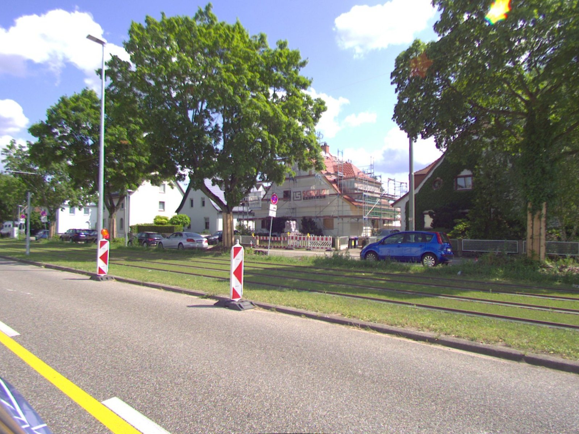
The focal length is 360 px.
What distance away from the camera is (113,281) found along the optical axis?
35.9 feet

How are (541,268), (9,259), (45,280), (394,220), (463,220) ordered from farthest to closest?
(394,220), (463,220), (9,259), (541,268), (45,280)

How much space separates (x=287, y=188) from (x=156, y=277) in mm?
27879

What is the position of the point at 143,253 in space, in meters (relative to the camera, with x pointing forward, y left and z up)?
(24.49, 9.79, -2.37)

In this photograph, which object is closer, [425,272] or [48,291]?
[48,291]

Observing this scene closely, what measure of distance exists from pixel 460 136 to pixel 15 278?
60.1ft

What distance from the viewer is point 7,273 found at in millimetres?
12561

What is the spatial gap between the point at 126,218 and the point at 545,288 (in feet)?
185

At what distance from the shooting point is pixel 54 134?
102ft

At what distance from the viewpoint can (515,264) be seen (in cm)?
1217

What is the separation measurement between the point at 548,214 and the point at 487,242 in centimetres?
859

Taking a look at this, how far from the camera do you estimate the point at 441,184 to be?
28.2m

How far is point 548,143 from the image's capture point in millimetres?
12151

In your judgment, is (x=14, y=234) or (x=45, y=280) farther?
(x=14, y=234)

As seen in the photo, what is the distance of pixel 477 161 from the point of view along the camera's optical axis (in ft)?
72.4

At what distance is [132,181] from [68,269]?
20.8 meters

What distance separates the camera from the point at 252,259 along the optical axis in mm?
18702

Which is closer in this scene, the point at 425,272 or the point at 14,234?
the point at 425,272

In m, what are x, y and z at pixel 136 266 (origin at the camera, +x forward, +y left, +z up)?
(15.54, 6.49, -2.06)

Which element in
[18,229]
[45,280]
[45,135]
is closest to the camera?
[45,280]

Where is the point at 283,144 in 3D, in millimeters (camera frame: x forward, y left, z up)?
(23389, 369, 4572)

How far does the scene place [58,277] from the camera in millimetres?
11478

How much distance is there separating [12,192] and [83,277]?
58432 mm
